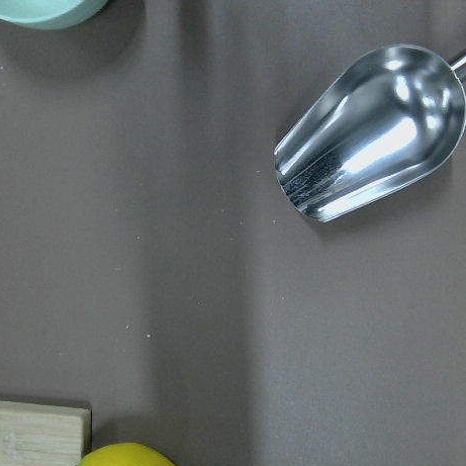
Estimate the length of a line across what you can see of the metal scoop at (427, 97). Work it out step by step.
Actual size: about 8.4 cm
Endpoints: (380, 49), (463, 133)
Size in pixels = sqrt((463 - 380)^2 + (133 - 49)^2) = 118 px
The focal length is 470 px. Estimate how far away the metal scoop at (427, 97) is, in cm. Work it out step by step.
Distance from the camera = focal length * actual size / size in pixels = 470 * 8.4 / 118 = 33.5 cm
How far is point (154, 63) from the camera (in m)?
0.389
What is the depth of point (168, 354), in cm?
39.3
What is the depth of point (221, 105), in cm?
38.5
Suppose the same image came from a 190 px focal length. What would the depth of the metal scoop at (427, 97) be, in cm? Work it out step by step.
Distance from the camera = focal length * actual size / size in pixels = 190 * 8.4 / 118 = 13.5 cm
